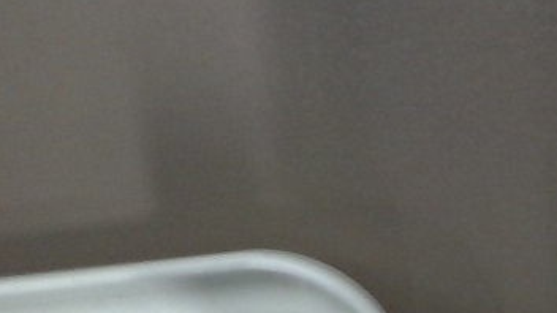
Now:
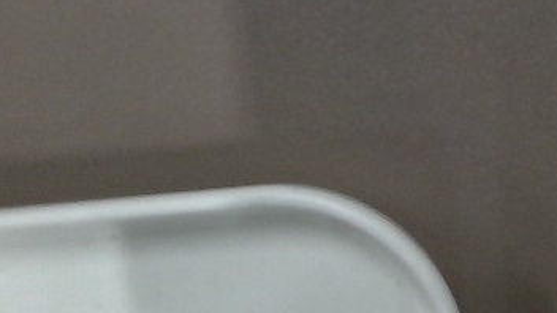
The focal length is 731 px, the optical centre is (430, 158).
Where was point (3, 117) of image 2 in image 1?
[54, 192]
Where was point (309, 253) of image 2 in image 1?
[313, 304]
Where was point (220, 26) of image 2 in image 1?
[236, 114]
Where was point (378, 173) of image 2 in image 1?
[371, 235]
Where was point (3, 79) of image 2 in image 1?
[54, 160]
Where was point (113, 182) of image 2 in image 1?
[146, 245]
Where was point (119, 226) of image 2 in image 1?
[151, 283]
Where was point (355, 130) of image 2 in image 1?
[350, 199]
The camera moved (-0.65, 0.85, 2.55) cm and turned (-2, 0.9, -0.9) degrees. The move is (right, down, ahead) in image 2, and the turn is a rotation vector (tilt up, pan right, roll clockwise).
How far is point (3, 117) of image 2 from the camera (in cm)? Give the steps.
Match in image 1: (54, 192)
Lens distortion: small
With the camera's turn undone = (54, 192) rotated by (2, -0.9, 0.9) degrees = (39, 161)
Disparity in y = 161 - 117 = 44 px
Pixels from centre = 161 - 158 = 3 px
Depth = (focal length · move down - pixels from centre · move ahead) / disparity = (731 · 0.85 - 3 · 2.55) / 44 = (621.35 - 7.65) / 44 = 613.7 / 44 = 13.9 cm
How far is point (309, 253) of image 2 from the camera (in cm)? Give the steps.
Match in image 1: (313, 304)
Lens distortion: small
With the camera's turn undone = (313, 304) rotated by (2, -0.9, 0.9) degrees = (300, 276)
Disparity in y = 276 - 253 = 23 px
Pixels from centre = 276 - 158 = 118 px
Depth = (focal length · move down - pixels from centre · move ahead) / disparity = (731 · 0.85 - 118 · 2.55) / 23 = (621.35 - 300.9) / 23 = 320.45 / 23 = 13.9 cm
